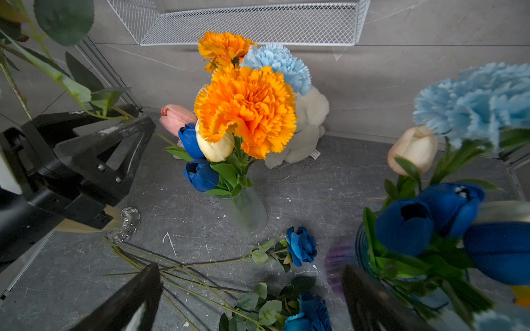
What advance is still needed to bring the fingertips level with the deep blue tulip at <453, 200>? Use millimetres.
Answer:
42 millimetres or so.
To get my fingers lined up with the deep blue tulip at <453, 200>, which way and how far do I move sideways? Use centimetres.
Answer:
About 13.6 centimetres to the right.
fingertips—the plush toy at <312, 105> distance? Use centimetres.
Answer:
approx 32.8 centimetres
